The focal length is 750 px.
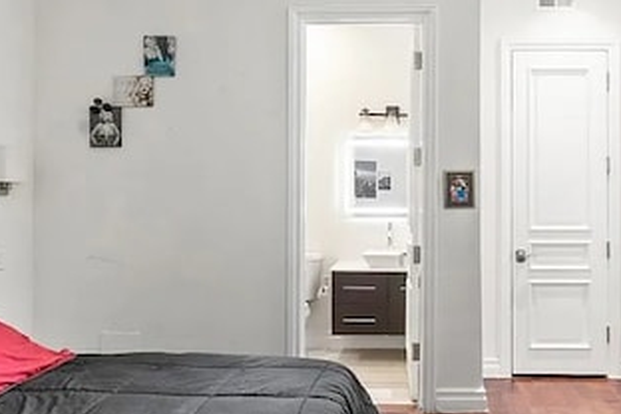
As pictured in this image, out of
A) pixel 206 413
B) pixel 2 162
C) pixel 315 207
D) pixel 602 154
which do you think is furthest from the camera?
pixel 315 207

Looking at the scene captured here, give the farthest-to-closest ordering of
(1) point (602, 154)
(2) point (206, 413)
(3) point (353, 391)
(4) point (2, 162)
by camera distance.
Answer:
(1) point (602, 154), (4) point (2, 162), (3) point (353, 391), (2) point (206, 413)

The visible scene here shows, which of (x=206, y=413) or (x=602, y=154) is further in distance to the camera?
(x=602, y=154)

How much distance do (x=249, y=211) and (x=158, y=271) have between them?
0.62m

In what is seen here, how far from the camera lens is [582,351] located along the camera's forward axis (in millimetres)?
4831

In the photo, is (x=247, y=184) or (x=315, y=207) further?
(x=315, y=207)

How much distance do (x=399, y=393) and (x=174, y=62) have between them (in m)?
2.37

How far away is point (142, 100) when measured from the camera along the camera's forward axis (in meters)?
4.36

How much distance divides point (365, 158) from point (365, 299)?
1165mm

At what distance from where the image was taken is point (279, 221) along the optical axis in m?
4.24

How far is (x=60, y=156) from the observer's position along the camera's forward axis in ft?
14.6

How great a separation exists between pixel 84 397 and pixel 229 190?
74.0 inches

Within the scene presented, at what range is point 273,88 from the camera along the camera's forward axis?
4241 millimetres

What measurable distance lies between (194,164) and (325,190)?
1.93m

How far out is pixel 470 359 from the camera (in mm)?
4113

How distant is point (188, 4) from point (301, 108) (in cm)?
87

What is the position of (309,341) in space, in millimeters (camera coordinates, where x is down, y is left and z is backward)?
(1059, -6, -5985)

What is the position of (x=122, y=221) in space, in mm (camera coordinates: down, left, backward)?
(81, 1046, -4398)

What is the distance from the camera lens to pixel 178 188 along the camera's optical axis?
14.2 ft

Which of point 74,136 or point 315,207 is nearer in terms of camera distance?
point 74,136

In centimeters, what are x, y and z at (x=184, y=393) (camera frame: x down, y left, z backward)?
(62, 42, -261)

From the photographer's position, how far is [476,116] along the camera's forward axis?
13.4 feet

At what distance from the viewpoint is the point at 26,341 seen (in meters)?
3.07
